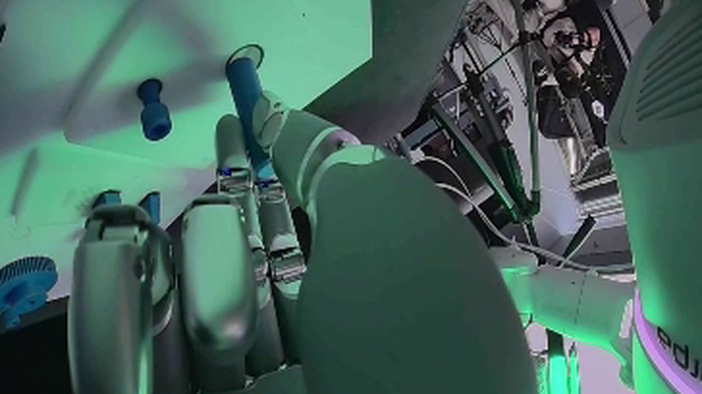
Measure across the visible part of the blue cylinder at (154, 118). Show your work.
True span ≈ 2.4 cm
Opposite edges: (147, 80), (159, 140)
Apparent span = √((159 - 147)² + (140 - 80)²) = 61 px
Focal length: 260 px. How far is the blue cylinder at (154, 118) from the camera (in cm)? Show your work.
Depth = focal length · true span / apparent span = 260 · 2.4 / 61 = 10.2 cm
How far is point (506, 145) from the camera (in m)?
0.552
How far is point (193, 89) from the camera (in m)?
0.122
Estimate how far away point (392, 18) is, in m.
0.188
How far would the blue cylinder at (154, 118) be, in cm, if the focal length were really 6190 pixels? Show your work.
Depth = focal length · true span / apparent span = 6190 · 2.4 / 61 = 243.5 cm
